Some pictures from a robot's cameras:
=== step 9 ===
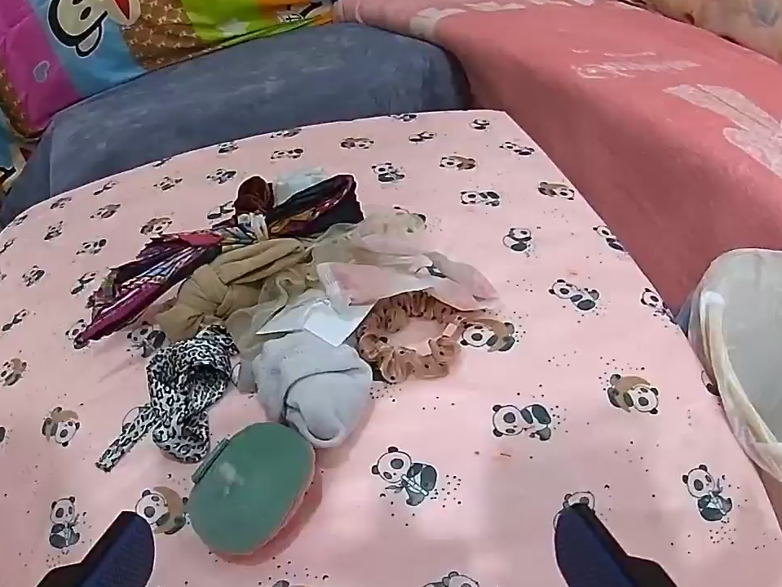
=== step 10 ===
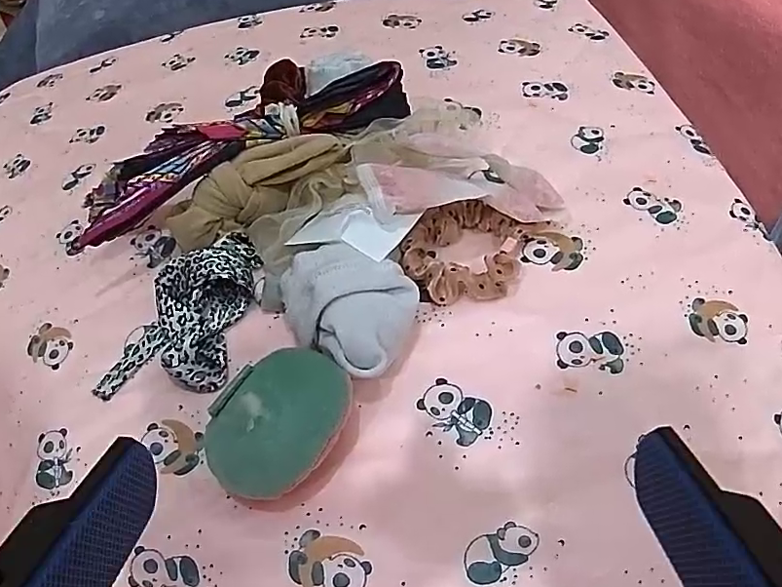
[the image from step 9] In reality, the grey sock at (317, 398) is 71 mm wide.
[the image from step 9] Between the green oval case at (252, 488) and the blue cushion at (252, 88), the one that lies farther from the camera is the blue cushion.
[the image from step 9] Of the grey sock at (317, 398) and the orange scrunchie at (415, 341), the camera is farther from the orange scrunchie.
